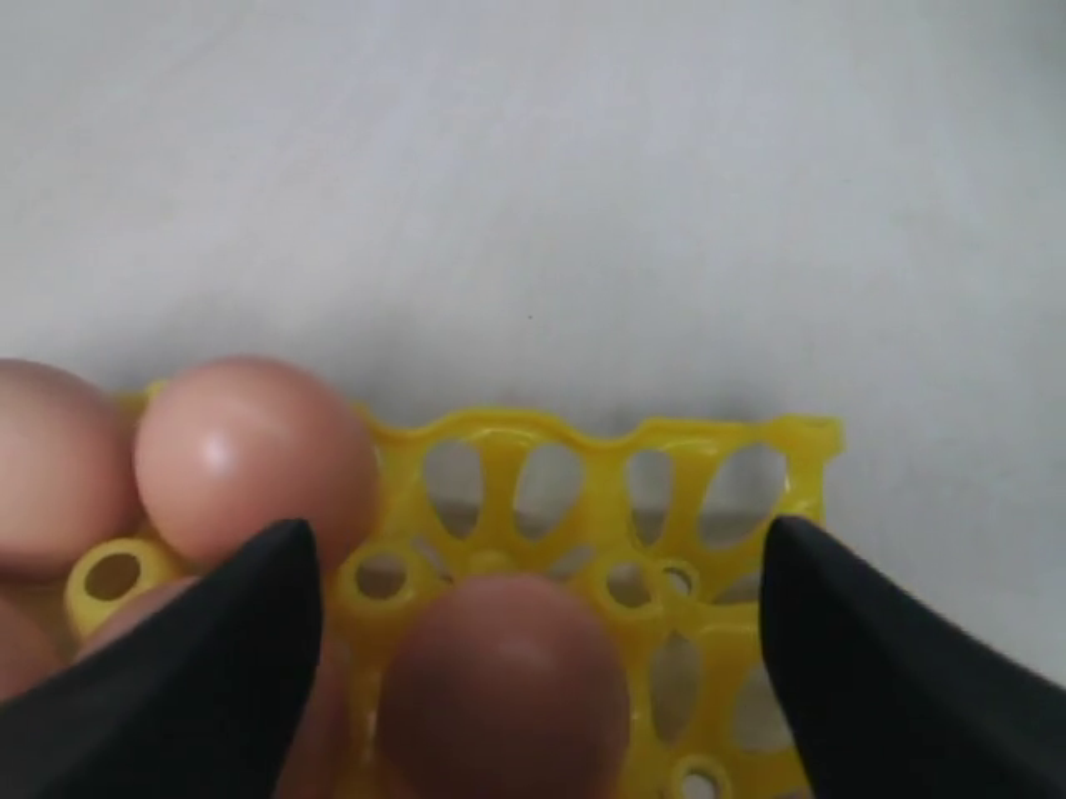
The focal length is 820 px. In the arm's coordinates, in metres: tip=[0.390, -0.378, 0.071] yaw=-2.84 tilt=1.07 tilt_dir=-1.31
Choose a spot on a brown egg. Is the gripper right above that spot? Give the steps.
Brown egg: at (505, 698)
Where the gripper would land: (531, 627)
Offset right in the image ≈ -0.005 m
Offset up in the image ≈ -0.011 m
Image right, in the arm's axes = (cos(yaw), sin(yaw)) = (cos(-2.84), sin(-2.84)) = (-0.955, -0.297)
Image up, in the arm's axes = (-sin(yaw), cos(yaw)) = (0.297, -0.955)
Move = offset right × image right + offset up × image up = -0.005 × (-0.955, -0.297) + (-0.011) × (0.297, -0.955) = (0.002, 0.012) m
New position = tip + move = (0.390, -0.378) + (0.002, 0.012) = (0.392, -0.366) m
Distance to move = √(0.002² + 0.012²) = 0.012 m
Lined up (within 0.02 m)? 0.012 < 0.02, so yes
